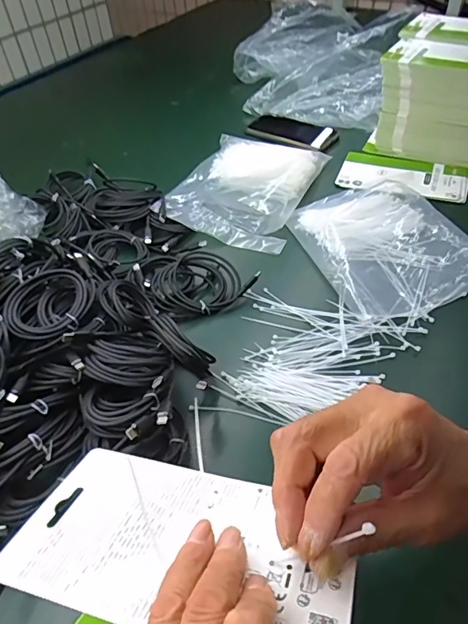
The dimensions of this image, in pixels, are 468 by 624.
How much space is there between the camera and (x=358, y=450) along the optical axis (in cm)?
21.6

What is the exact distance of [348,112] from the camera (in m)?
0.863

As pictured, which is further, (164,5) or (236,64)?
(164,5)

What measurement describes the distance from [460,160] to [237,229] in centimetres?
38.3

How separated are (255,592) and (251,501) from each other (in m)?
0.065

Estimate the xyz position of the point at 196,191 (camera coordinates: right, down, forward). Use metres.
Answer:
(-0.055, -0.180, 0.691)

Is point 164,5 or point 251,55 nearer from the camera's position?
point 251,55

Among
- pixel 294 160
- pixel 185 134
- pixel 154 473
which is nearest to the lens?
pixel 154 473

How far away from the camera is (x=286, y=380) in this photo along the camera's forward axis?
1.523 feet

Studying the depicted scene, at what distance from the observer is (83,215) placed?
2.208 ft

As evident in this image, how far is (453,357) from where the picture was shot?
0.481 meters

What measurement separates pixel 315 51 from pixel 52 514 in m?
1.060

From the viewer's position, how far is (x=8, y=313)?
433 mm

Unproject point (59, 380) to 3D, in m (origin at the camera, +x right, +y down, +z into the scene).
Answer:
(-0.162, 0.064, 0.428)

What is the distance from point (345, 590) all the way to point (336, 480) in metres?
0.054

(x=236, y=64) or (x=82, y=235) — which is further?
(x=236, y=64)

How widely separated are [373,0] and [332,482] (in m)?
1.534

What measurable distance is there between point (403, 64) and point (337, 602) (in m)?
0.713

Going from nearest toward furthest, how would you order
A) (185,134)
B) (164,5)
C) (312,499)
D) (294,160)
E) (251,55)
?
1. (312,499)
2. (294,160)
3. (251,55)
4. (185,134)
5. (164,5)

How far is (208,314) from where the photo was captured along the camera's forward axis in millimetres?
548

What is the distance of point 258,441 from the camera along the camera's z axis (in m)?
0.457

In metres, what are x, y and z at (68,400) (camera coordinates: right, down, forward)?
(-0.155, 0.083, 0.432)

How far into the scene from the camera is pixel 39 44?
1.693 metres
